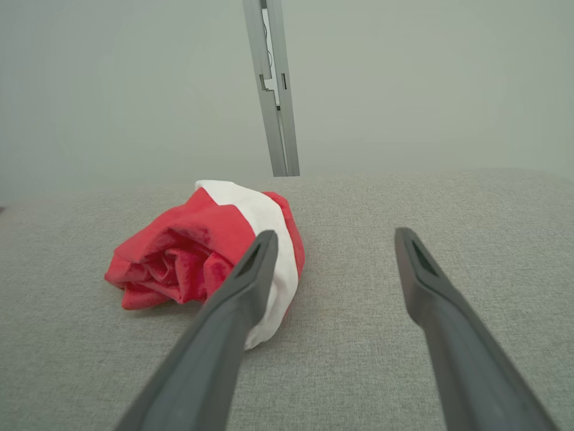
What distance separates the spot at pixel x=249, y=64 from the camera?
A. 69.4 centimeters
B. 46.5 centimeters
A
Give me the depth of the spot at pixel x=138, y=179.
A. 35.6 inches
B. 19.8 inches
A
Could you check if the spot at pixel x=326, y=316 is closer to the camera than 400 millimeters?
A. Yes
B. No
A
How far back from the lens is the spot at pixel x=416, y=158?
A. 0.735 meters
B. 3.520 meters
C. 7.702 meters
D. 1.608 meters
A
